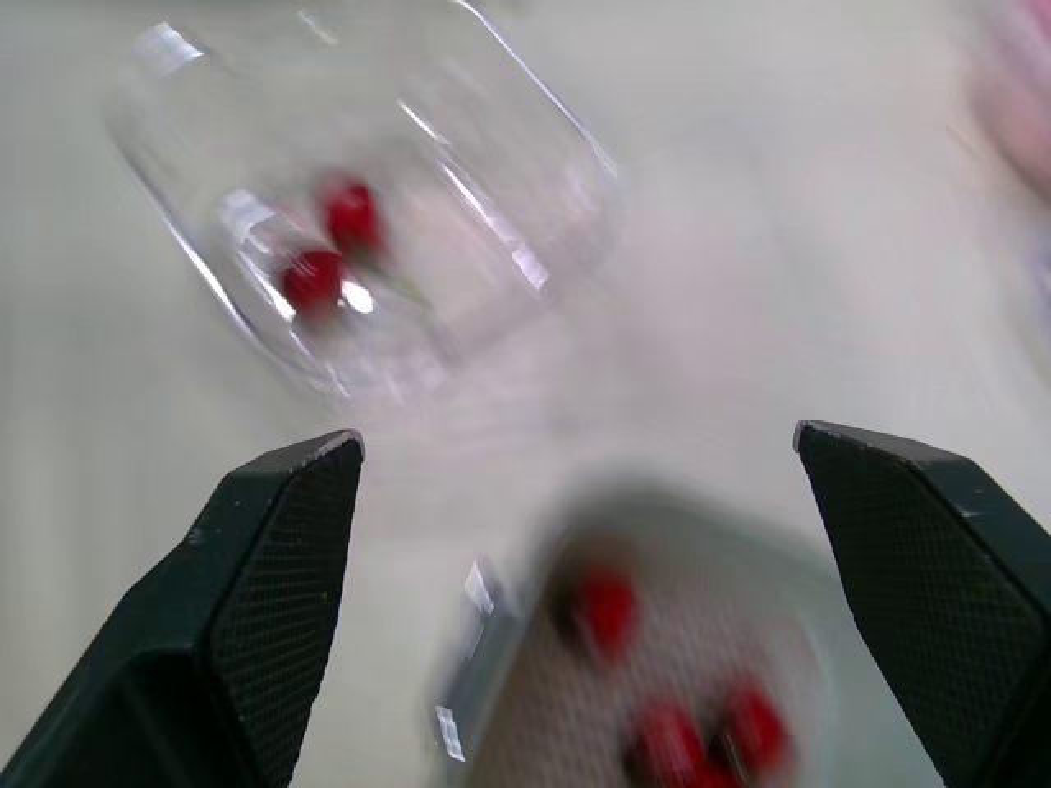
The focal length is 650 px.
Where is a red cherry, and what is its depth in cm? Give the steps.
Pixel: (312, 278)
Edge pixels: (281, 281), (340, 281)
Apparent span = 340 − 281 = 59 px
Real span ≈ 2.4 cm
Depth = focal length × real span / apparent span = 650 × 2.4 / 59 = 26.4 cm
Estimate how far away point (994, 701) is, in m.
0.061
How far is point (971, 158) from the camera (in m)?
0.397
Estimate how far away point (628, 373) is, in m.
0.295
